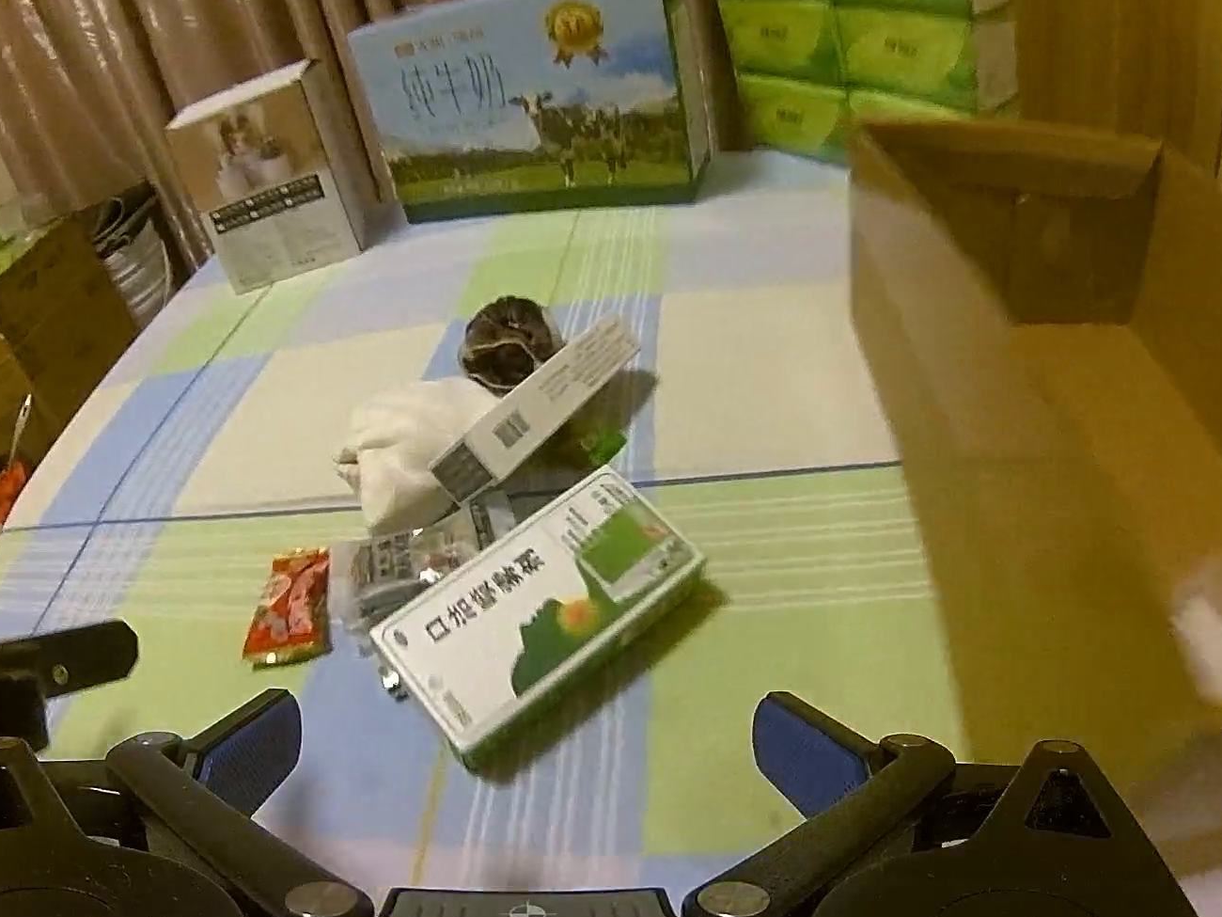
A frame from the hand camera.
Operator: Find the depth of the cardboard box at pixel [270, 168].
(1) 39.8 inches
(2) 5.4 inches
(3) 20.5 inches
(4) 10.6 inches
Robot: 3
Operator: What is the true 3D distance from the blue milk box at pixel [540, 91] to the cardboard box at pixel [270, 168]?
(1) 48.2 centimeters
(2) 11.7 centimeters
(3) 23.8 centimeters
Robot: 3
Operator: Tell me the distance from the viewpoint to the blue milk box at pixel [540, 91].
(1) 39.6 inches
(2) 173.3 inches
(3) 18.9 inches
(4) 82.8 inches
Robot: 3
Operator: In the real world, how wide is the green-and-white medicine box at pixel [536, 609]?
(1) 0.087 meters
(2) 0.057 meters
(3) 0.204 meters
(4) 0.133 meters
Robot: 2
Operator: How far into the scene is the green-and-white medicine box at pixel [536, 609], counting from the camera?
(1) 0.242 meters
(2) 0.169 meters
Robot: 1
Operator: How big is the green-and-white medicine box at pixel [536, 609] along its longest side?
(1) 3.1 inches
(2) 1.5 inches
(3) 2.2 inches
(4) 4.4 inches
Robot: 4
